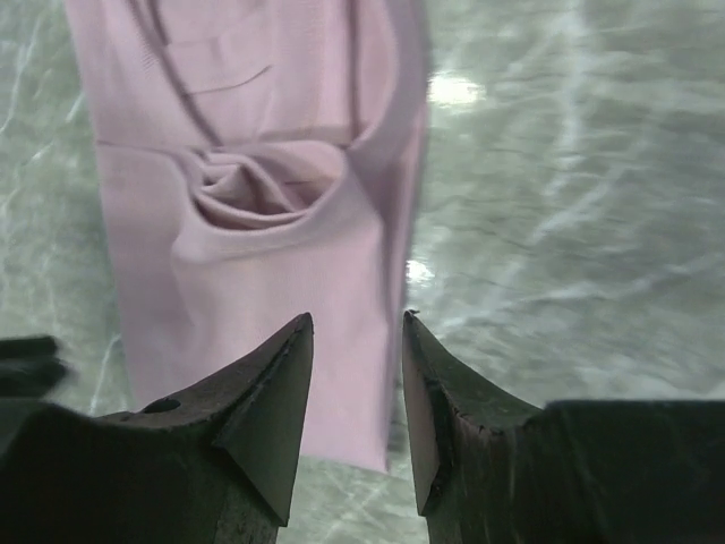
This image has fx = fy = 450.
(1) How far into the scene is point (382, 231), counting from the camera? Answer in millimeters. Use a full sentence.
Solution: The distance between the camera and point (382, 231) comes out to 226 mm.
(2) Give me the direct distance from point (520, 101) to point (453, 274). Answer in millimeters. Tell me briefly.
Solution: Straight-line distance, point (520, 101) to point (453, 274): 84 mm.
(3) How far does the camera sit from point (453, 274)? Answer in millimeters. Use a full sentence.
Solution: The range from the camera to point (453, 274) is 222 mm.
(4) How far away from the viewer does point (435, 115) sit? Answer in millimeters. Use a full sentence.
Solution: As far as I can tell, point (435, 115) is 203 mm from the camera.
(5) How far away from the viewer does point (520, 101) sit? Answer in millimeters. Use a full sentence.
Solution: The range from the camera to point (520, 101) is 190 mm.
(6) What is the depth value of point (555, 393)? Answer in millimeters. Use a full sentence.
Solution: Point (555, 393) is at a depth of 222 mm.
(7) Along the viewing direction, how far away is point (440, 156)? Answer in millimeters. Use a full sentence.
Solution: Point (440, 156) lies at roughly 208 mm from the camera.
